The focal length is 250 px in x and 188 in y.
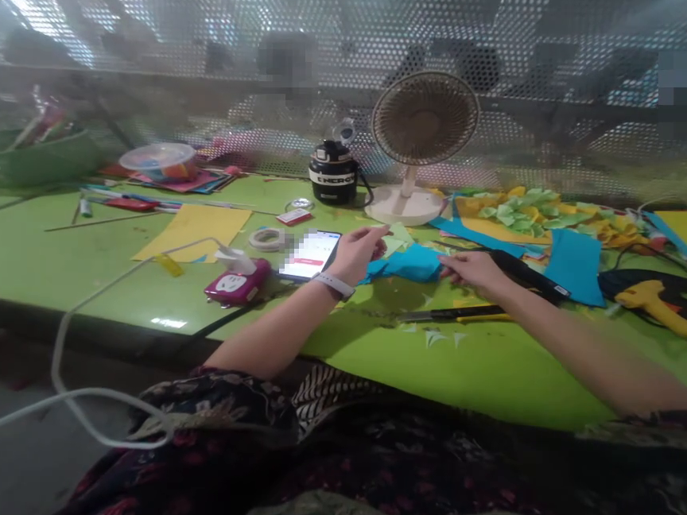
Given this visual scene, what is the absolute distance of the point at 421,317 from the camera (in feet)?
1.179

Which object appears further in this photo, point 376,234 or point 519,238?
point 519,238

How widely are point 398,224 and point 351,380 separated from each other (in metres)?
0.413

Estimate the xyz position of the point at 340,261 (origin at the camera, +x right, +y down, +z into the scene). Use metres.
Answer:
(-0.003, 0.007, 0.336)

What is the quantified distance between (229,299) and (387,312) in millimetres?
238

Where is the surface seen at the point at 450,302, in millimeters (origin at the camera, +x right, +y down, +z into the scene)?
(172, 95, 382)

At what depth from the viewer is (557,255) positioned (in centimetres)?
43.0

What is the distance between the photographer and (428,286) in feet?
1.349

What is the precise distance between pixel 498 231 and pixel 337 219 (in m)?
0.365

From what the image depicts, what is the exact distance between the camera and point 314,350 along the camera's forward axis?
1.087ft

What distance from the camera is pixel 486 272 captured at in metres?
0.327

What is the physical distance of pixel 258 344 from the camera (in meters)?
0.284

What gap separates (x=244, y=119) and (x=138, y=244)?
104.5cm

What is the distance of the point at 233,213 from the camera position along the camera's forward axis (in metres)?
0.604

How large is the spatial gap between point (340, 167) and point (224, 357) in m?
0.510

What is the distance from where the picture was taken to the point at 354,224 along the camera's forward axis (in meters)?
0.566

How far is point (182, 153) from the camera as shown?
685mm

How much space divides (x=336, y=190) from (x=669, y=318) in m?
0.672

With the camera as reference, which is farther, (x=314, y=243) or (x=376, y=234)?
(x=314, y=243)

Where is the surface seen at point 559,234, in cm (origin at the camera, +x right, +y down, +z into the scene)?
(43.9, -6.2, 45.7)

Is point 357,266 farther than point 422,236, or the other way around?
point 422,236
